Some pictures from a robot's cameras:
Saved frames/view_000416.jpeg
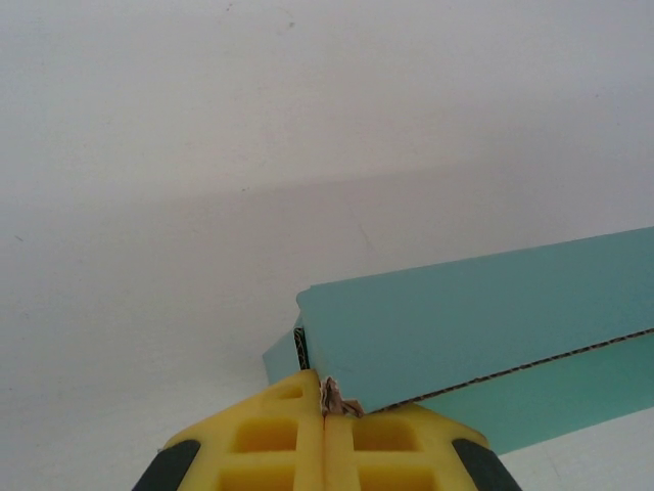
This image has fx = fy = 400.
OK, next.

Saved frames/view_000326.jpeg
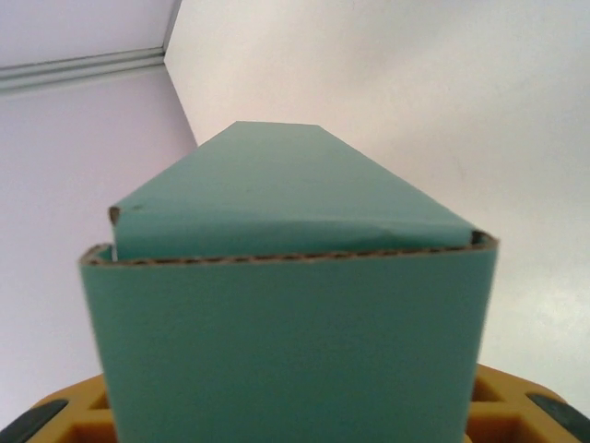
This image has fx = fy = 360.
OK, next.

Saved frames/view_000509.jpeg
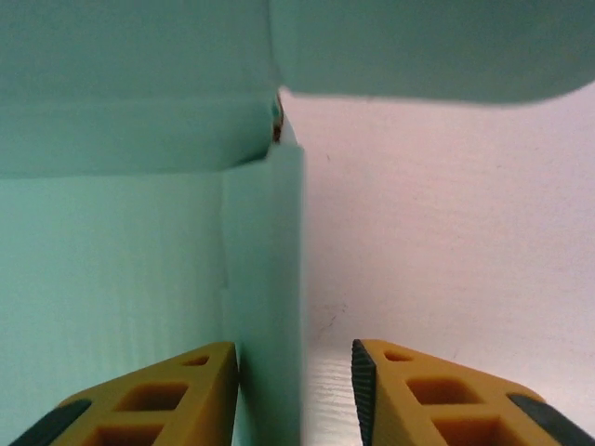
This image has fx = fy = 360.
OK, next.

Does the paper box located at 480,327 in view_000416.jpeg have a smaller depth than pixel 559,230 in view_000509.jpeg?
Yes.

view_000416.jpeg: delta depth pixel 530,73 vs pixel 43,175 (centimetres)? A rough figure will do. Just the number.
8

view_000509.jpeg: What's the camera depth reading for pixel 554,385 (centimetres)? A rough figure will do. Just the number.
12

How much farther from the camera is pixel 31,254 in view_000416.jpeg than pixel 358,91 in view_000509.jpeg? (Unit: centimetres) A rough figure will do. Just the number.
7

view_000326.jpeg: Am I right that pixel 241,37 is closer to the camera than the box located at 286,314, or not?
No.

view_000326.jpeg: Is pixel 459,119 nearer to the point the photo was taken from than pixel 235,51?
Yes.

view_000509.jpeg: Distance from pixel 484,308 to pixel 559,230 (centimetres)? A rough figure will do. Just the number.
3

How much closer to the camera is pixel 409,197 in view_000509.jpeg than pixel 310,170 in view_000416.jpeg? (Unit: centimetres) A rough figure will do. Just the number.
11

